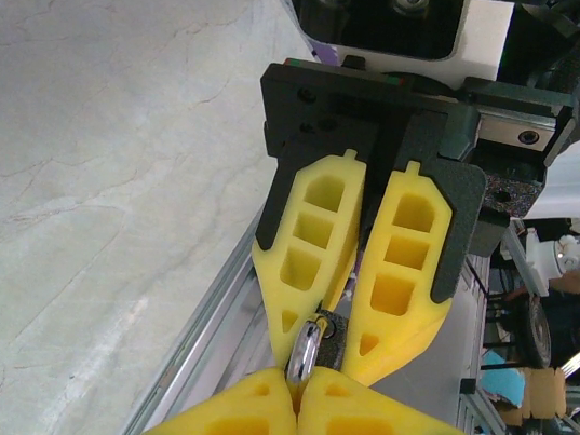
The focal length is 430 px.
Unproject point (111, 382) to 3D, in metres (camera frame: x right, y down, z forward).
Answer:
(-0.126, 0.116, 0.294)

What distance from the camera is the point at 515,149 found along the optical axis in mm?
142

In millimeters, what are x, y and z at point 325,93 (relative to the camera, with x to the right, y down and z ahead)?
(11, -40, 137)

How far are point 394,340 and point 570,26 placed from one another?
0.147m

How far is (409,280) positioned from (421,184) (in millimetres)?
27

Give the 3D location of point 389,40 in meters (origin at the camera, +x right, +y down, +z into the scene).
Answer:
(0.025, -0.045, 0.109)

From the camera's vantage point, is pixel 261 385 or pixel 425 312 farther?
pixel 425 312

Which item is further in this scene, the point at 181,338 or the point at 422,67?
the point at 181,338

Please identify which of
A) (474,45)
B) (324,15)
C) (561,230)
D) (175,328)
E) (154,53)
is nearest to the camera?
(324,15)

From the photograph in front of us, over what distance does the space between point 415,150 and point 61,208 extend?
261 millimetres

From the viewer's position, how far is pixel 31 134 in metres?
0.293

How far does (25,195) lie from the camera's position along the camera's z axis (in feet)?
0.920

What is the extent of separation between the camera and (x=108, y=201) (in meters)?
0.324

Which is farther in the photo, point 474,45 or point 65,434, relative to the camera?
point 65,434

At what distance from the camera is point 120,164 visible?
33.8cm

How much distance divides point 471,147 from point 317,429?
0.299 ft

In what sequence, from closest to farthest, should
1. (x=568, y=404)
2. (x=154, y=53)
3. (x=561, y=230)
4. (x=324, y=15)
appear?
(x=324, y=15) → (x=154, y=53) → (x=561, y=230) → (x=568, y=404)

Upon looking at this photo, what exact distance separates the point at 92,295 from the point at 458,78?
0.271 m

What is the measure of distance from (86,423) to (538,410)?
3171 millimetres

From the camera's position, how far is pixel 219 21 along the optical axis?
0.468 m

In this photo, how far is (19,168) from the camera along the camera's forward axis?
0.282 m

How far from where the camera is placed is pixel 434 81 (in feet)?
0.471

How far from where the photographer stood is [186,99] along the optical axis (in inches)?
15.98
